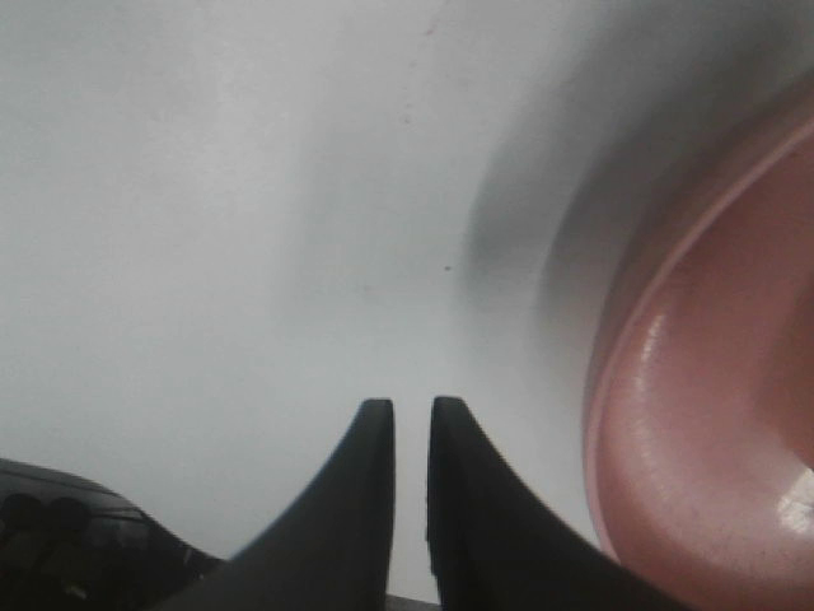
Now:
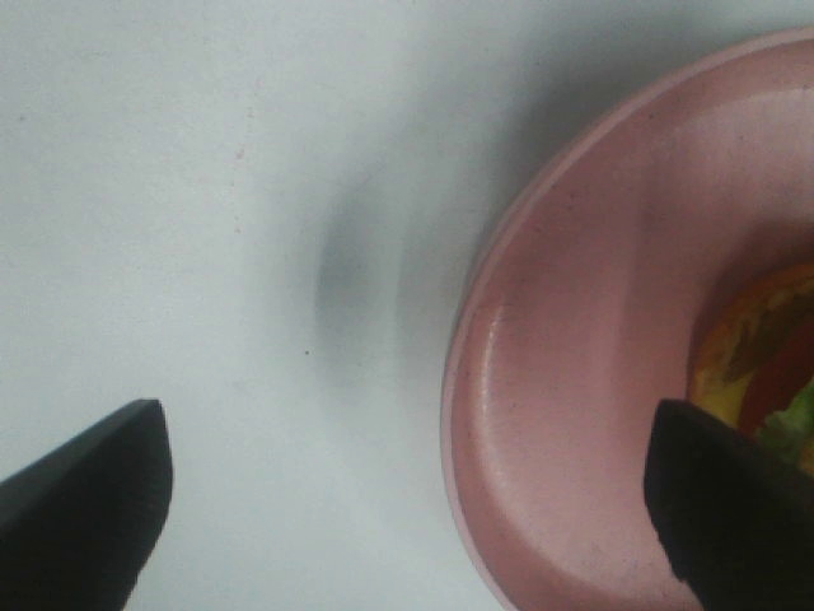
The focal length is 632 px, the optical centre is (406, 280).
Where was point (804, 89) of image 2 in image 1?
out of view
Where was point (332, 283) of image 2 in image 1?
[498, 198]
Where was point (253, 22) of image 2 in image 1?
out of view
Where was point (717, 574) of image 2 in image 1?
on the gripper
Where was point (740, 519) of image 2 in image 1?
on the gripper
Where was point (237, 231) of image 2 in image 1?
[406, 120]
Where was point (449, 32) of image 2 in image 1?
out of view
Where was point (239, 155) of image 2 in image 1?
[428, 31]
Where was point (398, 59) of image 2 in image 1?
out of view
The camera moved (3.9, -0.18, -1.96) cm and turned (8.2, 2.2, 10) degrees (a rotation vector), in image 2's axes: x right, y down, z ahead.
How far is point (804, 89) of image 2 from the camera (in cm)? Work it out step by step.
Same point in image 1: out of view, so can't triangulate
Depth by eye ~ 18.3 cm
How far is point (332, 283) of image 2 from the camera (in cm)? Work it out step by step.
Same point in image 1: (498, 198)
Lens distortion: small
Corrected for the turn = (498, 198) rotated by (-8.2, -2.2, -10) degrees = (465, 276)
Disparity in x = 465 - 332 = 133 px
Pixels from centre = 465 - 406 = 59 px
Depth = (focal length * move right - pixels from centre * move ahead) / disparity = (632 * 3.9 - 59 * (-1.96)) / 133 = (2464.8 - (-115.64)) / 133 = 2580.44 / 133 = 19.4 cm
